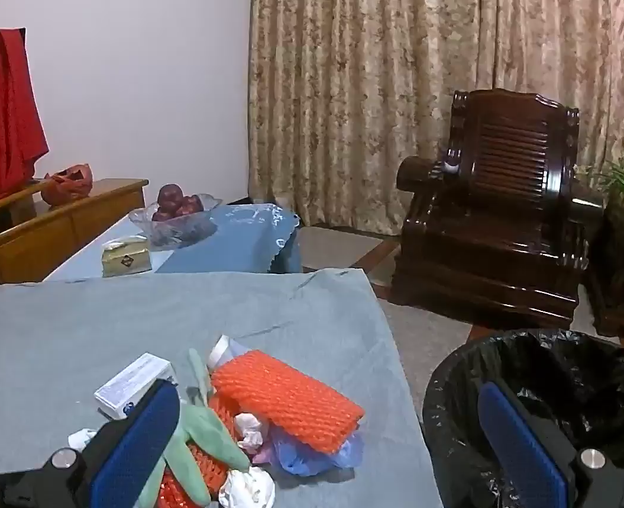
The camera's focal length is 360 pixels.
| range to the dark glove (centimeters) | No dark glove in view. |
| pixel of the tissue box | [125, 257] |
| point [369, 296]/point [199, 499] farther from lens | point [369, 296] |
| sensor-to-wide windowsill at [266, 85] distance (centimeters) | Not in view. |
| green glove pixel | [196, 424] |
| pixel of the fruit bowl | [177, 211] |
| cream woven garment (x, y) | No cream woven garment visible. |
